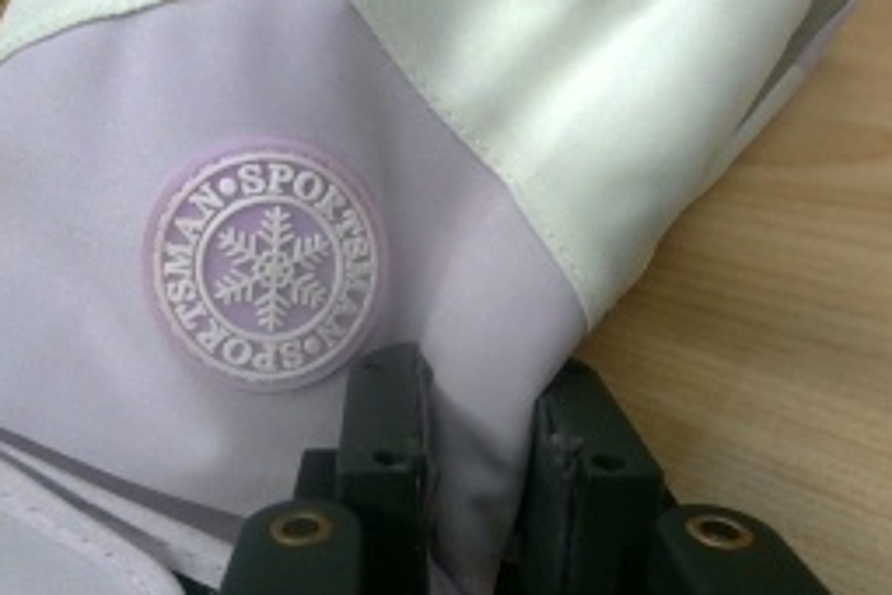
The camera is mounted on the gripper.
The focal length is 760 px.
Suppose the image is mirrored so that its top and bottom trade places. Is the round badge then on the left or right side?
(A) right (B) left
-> (B) left
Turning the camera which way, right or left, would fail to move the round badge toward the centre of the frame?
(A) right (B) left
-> (A) right
